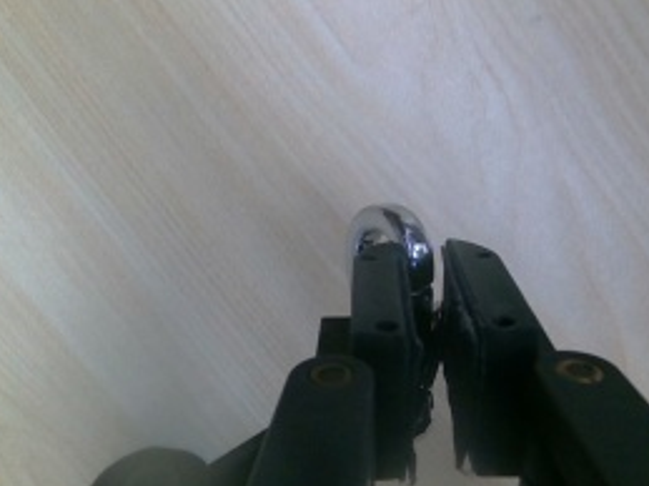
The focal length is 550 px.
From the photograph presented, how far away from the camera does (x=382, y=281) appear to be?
9.2 cm

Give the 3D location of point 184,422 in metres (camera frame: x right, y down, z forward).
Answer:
(-0.044, 0.057, 0.176)

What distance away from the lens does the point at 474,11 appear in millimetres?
154

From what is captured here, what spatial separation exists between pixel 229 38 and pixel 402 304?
109mm

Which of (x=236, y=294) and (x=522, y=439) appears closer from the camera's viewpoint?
(x=522, y=439)

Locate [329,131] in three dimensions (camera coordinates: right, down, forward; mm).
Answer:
(2, -33, 162)

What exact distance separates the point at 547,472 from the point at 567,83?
0.12 m

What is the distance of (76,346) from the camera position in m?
0.18

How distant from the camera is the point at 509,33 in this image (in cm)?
15.4

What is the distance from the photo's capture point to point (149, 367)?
17.5 centimetres

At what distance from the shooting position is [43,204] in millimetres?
172

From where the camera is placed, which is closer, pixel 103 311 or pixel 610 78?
pixel 610 78

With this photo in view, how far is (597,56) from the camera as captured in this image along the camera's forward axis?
15.2 cm

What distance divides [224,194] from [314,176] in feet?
0.09

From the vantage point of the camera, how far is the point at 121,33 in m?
0.16

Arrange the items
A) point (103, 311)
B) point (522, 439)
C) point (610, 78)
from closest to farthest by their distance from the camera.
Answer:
point (522, 439), point (610, 78), point (103, 311)

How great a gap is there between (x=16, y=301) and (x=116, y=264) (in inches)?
1.35

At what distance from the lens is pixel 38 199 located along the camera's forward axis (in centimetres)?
17.2

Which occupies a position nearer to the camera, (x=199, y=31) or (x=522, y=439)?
(x=522, y=439)

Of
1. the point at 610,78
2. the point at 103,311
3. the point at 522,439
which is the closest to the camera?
the point at 522,439

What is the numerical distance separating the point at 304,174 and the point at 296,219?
0.01m

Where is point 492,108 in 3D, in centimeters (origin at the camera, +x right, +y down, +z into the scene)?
(4.9, -3.9, 15.7)

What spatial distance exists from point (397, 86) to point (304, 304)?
0.07 meters
